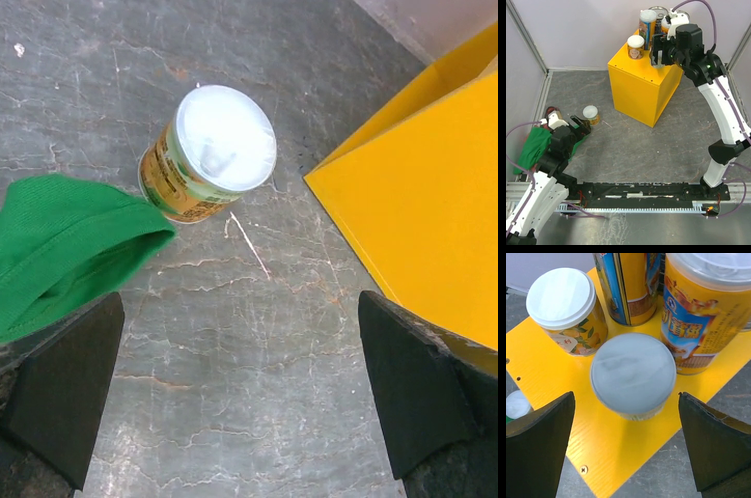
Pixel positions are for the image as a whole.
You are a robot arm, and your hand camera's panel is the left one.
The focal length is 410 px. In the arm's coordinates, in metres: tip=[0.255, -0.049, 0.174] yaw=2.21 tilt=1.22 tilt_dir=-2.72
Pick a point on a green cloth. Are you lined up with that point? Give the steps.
Green cloth: pixel (10, 260)
Going straight down, the gripper lands at: (120, 332)
Error right in the image ≈ -0.074 m
Error up in the image ≈ 0.034 m
Image right, in the arm's axes = (cos(yaw), sin(yaw)) = (cos(2.21), sin(2.21)) = (-0.597, 0.803)
Image up, in the arm's axes = (-sin(yaw), cos(yaw)) = (-0.803, -0.597)
Move = error right × image right + error up × image up = -0.074 × (-0.597, 0.803) + 0.034 × (-0.803, -0.597) = (0.017, -0.080) m
Target = tip + move = (0.255, -0.049) + (0.017, -0.080) = (0.272, -0.129) m
Length of the move = √(0.017² + (-0.080)²) = 0.082 m
Lined up (within 0.02 m)? 0.082 ≥ 0.02, so no
